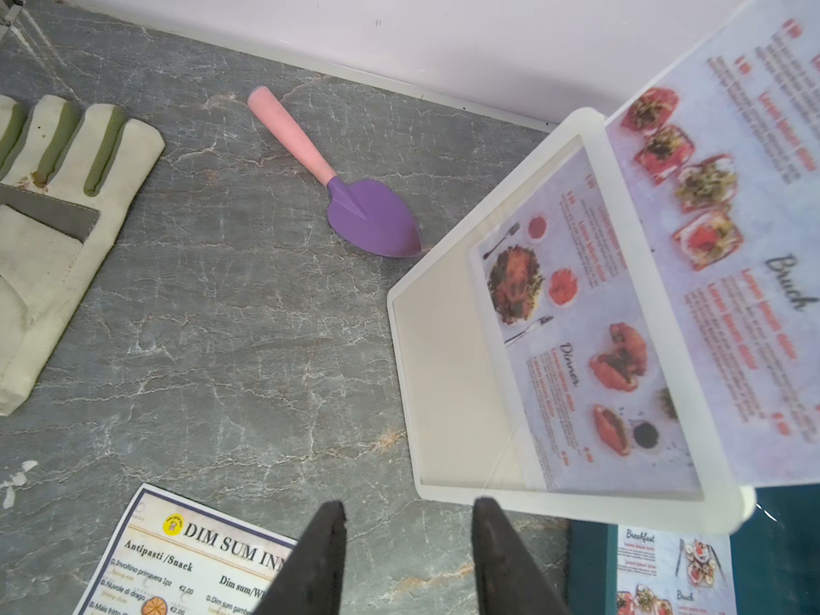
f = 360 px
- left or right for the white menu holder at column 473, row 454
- right
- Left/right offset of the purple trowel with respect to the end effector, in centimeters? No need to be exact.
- left: 3 cm
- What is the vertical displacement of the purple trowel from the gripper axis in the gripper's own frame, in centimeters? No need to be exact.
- up: 1 cm
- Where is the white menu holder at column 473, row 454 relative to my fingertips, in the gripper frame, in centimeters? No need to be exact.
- right: 5 cm, down: 9 cm, forward: 11 cm
